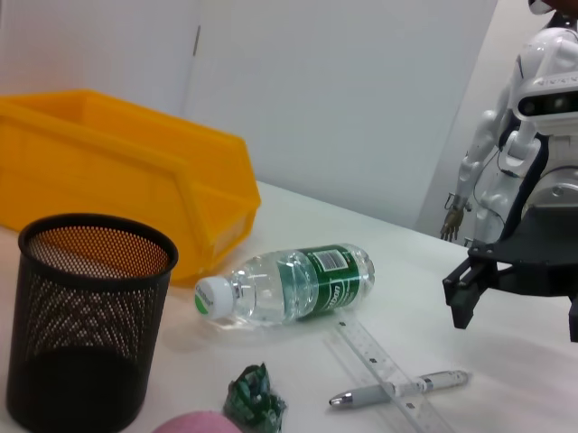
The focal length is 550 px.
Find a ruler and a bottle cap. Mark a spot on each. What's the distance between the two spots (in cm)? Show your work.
Ruler: pixel (414, 406), depth ≈ 40.4 cm
Bottle cap: pixel (213, 290), depth ≈ 40.7 cm
Difference in the image plane ≈ 16.9 cm
Depth difference = 40.7 - 40.4 = 0.3 cm
Total distance = √(difference in the image plane² + depth difference²) = √(16.9² + 0.3²) = 16.9 cm
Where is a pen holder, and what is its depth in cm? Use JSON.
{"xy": [87, 259], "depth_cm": 33.8}
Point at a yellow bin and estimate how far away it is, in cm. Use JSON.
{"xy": [83, 151], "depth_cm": 44.9}
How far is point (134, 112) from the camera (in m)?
0.564
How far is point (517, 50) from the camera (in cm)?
219.6
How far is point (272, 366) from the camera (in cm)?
40.8
